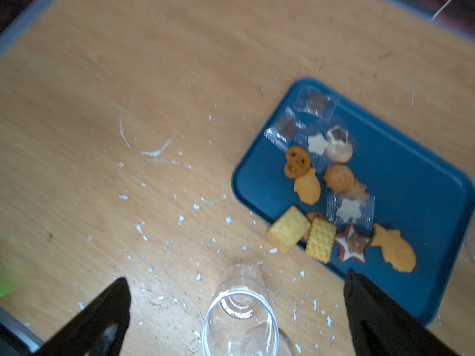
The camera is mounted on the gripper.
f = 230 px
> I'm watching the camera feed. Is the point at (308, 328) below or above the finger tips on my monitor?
Below.
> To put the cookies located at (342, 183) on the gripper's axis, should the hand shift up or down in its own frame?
Down.
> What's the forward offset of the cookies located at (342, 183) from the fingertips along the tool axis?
20.7 cm.
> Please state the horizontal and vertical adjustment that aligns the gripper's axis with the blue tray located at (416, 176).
Right 26.5 cm, down 8.3 cm.
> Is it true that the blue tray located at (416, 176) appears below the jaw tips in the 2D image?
No.
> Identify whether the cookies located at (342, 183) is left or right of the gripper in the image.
Right.
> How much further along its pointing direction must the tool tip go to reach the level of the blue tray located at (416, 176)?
22.9 cm.
